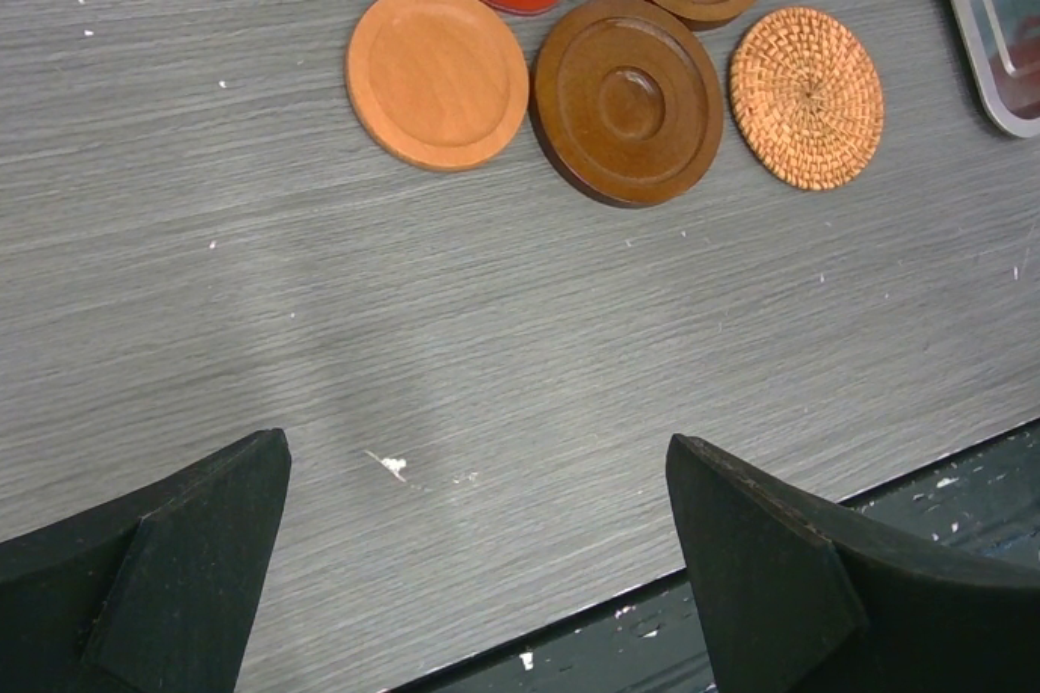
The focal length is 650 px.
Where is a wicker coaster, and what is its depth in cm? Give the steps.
Location: (805, 76)
Edge pixels: (745, 36), (868, 159)
Size in pixels = sqrt((868 - 745)^2 + (159 - 36)^2) = 174 px
Actual size ≈ 10.6 cm
Depth = focal length * actual size / size in pixels = 650 * 10.6 / 174 = 39.6 cm
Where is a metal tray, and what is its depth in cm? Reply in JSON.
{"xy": [1018, 30], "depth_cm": 43.3}
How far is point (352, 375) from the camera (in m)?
0.30
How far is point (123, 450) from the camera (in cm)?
27.3
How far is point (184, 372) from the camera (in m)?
0.28
